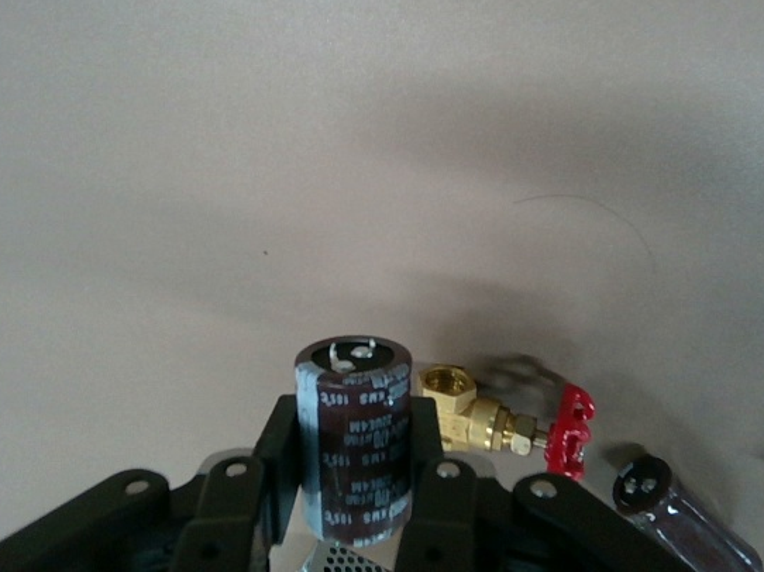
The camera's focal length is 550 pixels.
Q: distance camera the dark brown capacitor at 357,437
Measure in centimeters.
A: That's 13.1 centimetres.
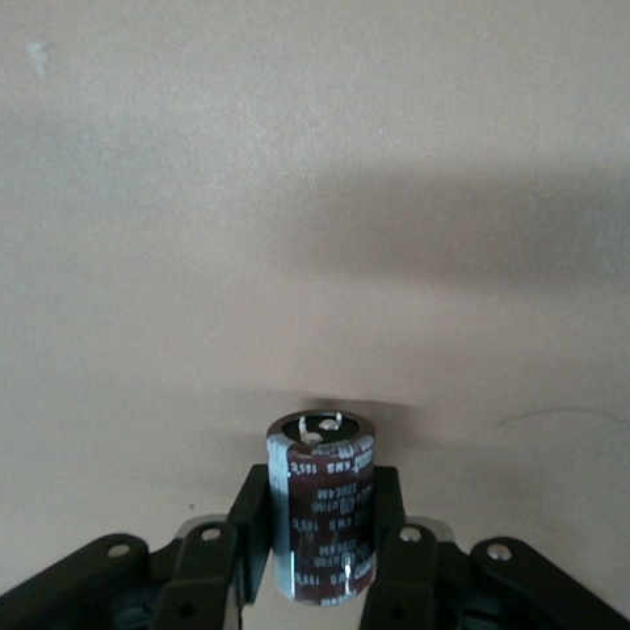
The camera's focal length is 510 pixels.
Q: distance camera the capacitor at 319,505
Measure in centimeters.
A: That's 13.2 centimetres.
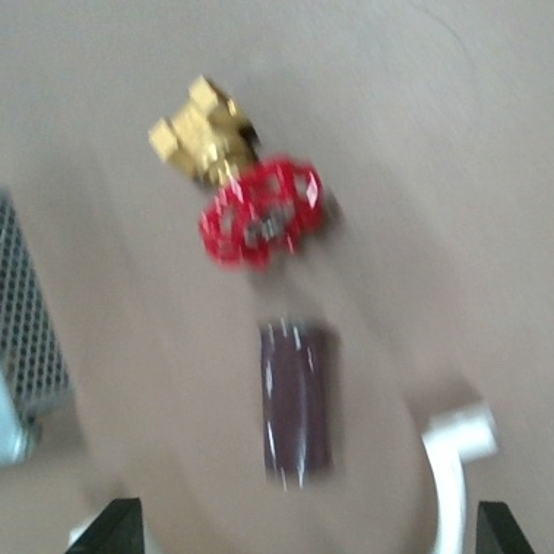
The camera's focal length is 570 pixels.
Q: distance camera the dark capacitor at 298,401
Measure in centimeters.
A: That's 22.5 centimetres.
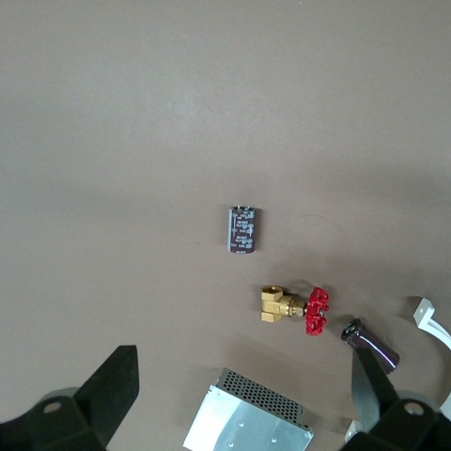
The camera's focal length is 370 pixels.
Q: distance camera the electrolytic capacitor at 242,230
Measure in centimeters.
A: That's 38.0 centimetres.
